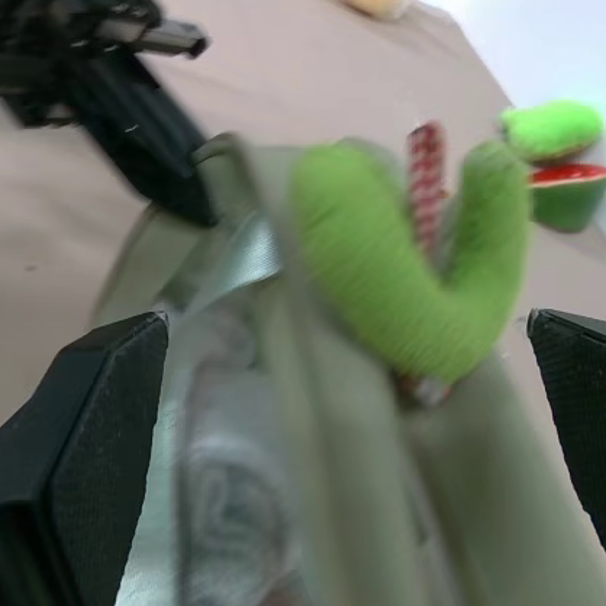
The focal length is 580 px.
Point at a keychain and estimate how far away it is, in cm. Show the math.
Location: (402, 268)
Edges: (307, 265), (524, 263)
Apparent span = √((524 − 307)² + (265 − 263)²) = 217 px
Actual span ≈ 5.3 cm
Distance = focal length × actual span / apparent span = 580 × 5.3 / 217 = 14.2 cm
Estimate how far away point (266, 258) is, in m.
0.144
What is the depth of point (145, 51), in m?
0.206
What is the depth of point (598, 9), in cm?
64.6
